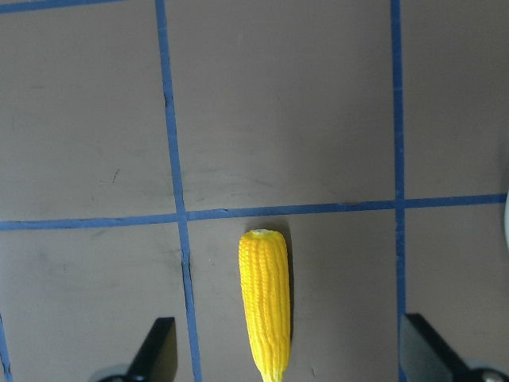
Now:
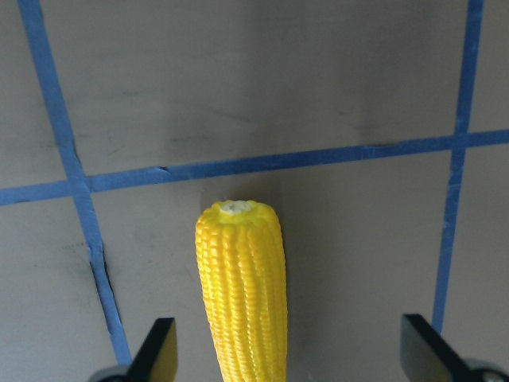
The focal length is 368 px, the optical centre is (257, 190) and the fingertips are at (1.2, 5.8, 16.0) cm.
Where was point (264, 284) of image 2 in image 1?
[273, 274]
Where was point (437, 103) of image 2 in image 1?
[382, 181]
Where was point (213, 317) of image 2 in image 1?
[245, 294]
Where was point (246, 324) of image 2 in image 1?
[262, 298]
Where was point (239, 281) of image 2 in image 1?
[259, 270]
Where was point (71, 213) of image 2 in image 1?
[176, 232]
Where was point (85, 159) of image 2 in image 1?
[186, 202]
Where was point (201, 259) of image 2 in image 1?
[240, 258]
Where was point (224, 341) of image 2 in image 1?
[250, 310]
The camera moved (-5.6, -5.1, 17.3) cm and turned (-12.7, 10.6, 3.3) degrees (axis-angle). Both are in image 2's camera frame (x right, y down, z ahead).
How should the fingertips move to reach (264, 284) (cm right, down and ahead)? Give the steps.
Match in image 1: (273, 274)
Lens distortion: small
With the camera's turn undone = (273, 274) rotated by (12.7, -10.6, -3.3) degrees = (207, 192)
Shift in y = 192 - 284 = -92 px
Pixels from centre = 192 - 190 = 2 px
Depth = (focal length * move down - pixels from centre * move ahead) / shift = (368 * (-5.1) - 2 * 17.3) / (-92) = (-1876.8 - 34.6) / (-92) = -1911.4 / (-92) = 20.8 cm
Right of the camera = (x - centre x) * depth / focal length = (264 - 257) * 20.8 / 368 = 0.4 cm
Down from the camera = (y - centre y) * depth / focal length = (284 - 190) * 20.8 / 368 = 5.3 cm
From the fingertips = (right, down, depth) - fingertips = (0.4, 5.3, 20.8) - (1.2, 5.8, 16.0) = (-0.8, -0.5, 4.8) cm
Between the fingers? no
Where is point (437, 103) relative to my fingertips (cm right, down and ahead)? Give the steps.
Match in image 1: (382, 181)
Lens distortion: small
With the camera's turn undone = (382, 181) rotated by (12.7, -10.6, -3.3) degrees = (309, 94)
Shift in x = 309 - 437 = -128 px
Pixels from centre = 309 - 257 = 52 px
Depth = (focal length * move right - pixels from centre * move ahead) / shift = (368 * (-5.6) - 52 * 17.3) / (-128) = (-2060.8 - 899.6) / (-128) = -2960.4 / (-128) = 23.1 cm
Right of the camera = (x - centre x) * depth / focal length = (437 - 257) * 23.1 / 368 = 11.3 cm
Down from the camera = (y - centre y) * depth / focal length = (103 - 190) * 23.1 / 368 = -5.5 cm
From the fingertips = (right, down, depth) - fingertips = (11.3, -5.5, 23.1) - (1.2, 5.8, 16.0) = (10.1, -11.3, 7.1) cm
Between the fingers? no
